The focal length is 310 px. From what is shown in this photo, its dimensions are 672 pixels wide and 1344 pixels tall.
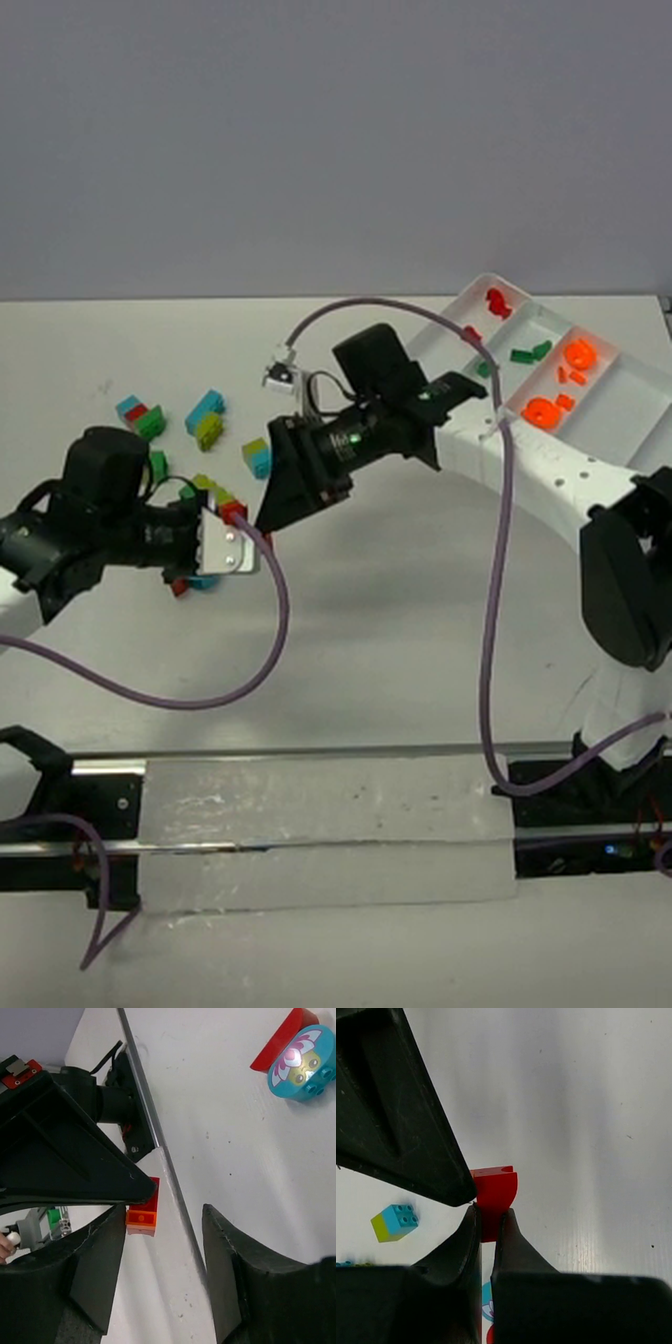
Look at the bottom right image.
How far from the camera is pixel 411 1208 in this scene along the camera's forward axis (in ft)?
1.26

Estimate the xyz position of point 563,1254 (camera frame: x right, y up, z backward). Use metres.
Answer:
(0.060, -0.078, -0.303)

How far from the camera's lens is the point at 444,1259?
85 mm

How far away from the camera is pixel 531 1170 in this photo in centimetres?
32.6

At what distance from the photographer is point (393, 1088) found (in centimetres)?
11.0

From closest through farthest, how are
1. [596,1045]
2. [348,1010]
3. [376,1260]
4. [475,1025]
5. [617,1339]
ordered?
[617,1339]
[348,1010]
[596,1045]
[475,1025]
[376,1260]

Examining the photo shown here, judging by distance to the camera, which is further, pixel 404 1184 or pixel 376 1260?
pixel 376 1260

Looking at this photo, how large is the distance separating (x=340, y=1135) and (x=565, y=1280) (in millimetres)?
105

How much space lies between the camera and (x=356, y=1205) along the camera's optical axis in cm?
42.7

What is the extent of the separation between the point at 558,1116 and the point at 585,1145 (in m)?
0.04

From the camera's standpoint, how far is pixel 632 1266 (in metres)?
0.28

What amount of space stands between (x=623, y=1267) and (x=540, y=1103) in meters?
0.18

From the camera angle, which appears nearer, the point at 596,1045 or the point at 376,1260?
the point at 596,1045

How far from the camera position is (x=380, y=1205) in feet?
1.34

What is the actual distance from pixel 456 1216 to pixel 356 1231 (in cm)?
16.5

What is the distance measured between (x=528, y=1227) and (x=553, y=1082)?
157 mm

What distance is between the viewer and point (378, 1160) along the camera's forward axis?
0.379 feet

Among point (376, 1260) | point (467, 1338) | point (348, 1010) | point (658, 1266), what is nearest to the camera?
point (467, 1338)

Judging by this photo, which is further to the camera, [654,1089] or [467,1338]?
[654,1089]

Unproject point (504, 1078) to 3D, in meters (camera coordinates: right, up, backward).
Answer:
(0.001, 0.111, -0.351)

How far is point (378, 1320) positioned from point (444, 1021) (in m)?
0.43

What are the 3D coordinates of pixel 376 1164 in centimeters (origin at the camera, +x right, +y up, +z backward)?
(-4.8, 0.5, -11.6)

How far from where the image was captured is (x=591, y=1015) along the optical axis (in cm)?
31.6
